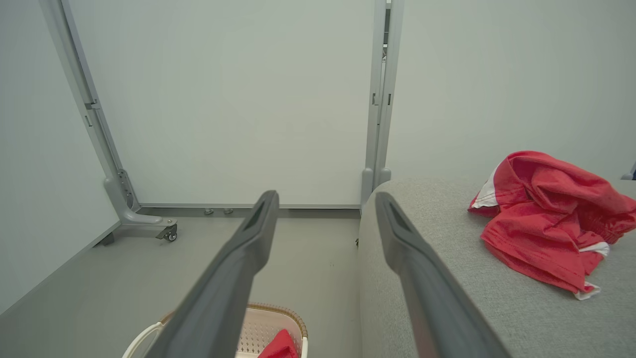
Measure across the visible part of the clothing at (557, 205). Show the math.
True span ≈ 14.3 cm
Endpoints: (520, 272), (579, 168)
Apparent span = √((579 - 520)² + (272 - 168)²) = 120 px
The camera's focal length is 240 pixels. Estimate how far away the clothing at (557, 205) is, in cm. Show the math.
Depth = focal length · true span / apparent span = 240 · 14.3 / 120 = 28.6 cm
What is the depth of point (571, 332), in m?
0.218
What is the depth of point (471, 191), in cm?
46.5
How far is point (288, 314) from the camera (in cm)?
47.5
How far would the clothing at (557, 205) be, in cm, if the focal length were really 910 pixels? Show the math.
Depth = focal length · true span / apparent span = 910 · 14.3 / 120 = 108.4 cm
